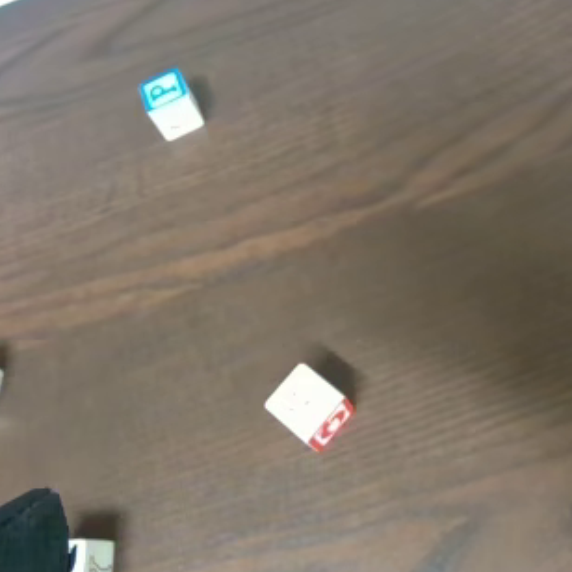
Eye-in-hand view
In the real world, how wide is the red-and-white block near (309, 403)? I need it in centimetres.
I'd put it at 3.8 centimetres.
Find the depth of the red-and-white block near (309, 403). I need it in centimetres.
The depth is 30.1 centimetres.
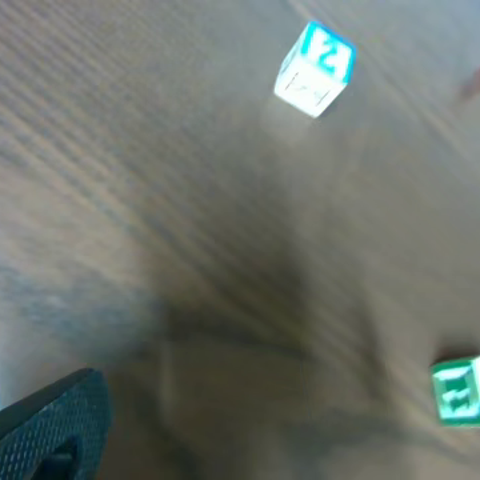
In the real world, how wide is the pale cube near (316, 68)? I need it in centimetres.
I'd put it at 3.2 centimetres.
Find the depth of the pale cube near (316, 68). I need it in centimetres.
The depth is 21.5 centimetres.
